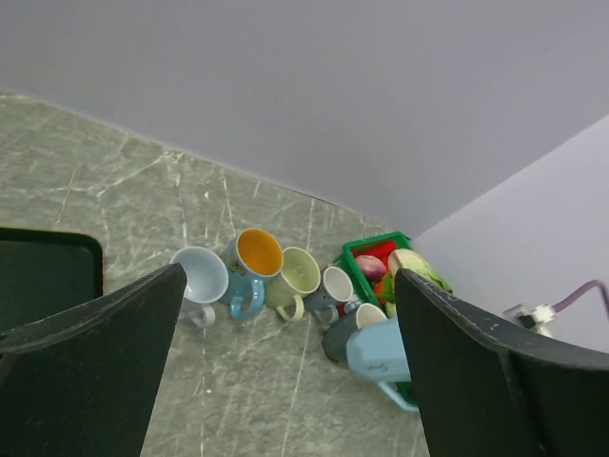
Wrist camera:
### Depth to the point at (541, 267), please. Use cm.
80.7 centimeters

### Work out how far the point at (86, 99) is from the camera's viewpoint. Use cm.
62.0 centimeters

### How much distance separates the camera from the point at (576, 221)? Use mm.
773 millimeters

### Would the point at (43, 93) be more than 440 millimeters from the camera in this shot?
Yep

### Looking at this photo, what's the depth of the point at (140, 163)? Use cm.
66.3 centimeters

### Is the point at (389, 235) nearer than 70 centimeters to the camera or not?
Nope

